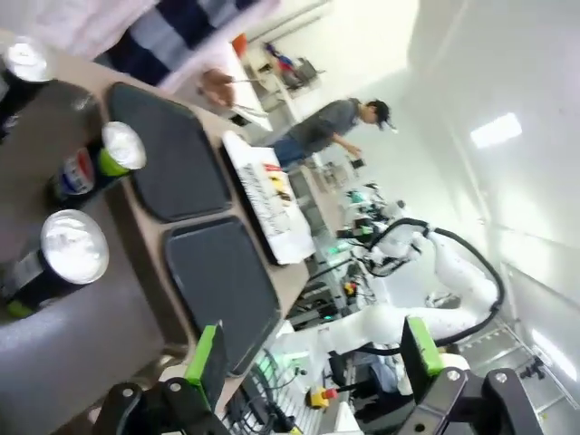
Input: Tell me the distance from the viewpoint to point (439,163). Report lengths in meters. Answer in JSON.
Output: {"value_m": 3.990}
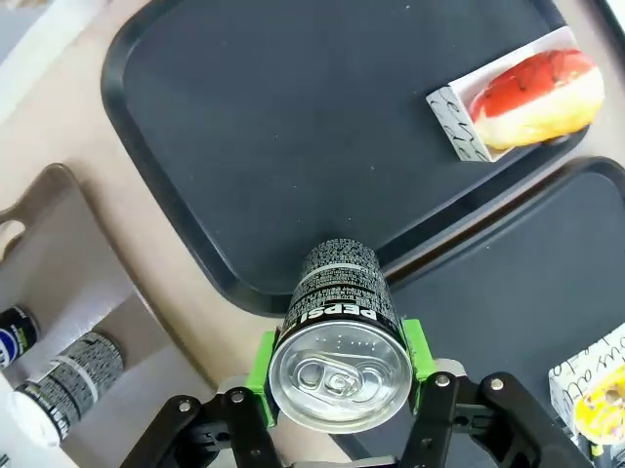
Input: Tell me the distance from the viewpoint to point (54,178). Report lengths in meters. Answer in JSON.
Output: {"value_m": 0.229}
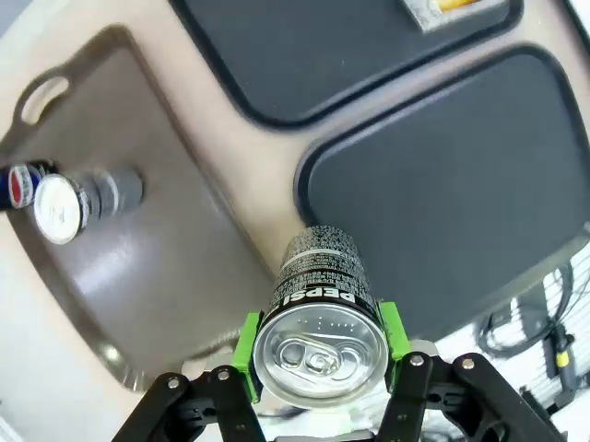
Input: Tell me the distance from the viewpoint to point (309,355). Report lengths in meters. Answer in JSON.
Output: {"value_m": 0.115}
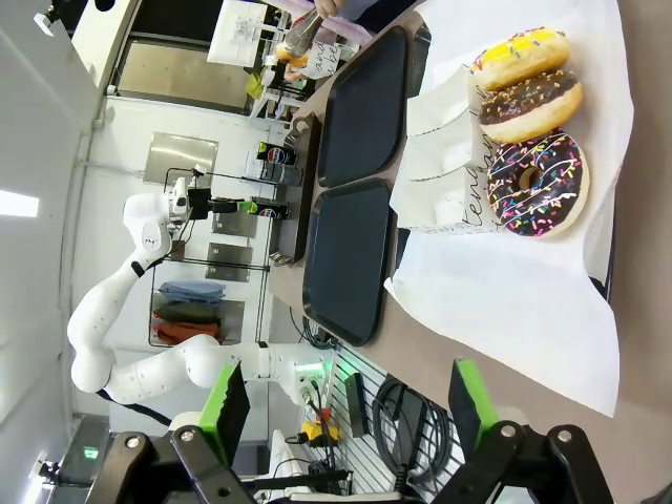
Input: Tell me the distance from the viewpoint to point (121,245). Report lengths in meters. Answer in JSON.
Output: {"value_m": 3.224}
